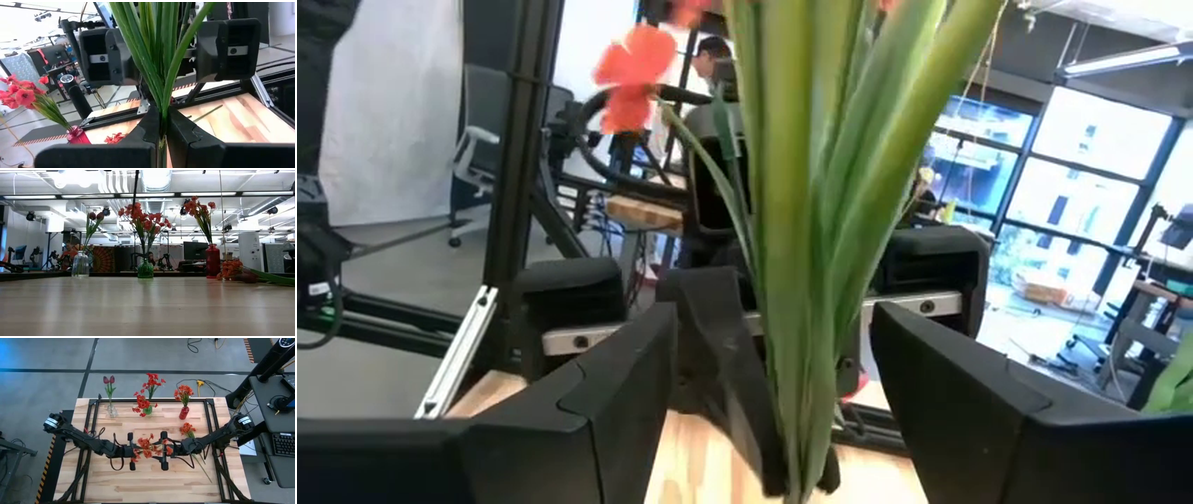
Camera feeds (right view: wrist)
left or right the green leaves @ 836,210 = right
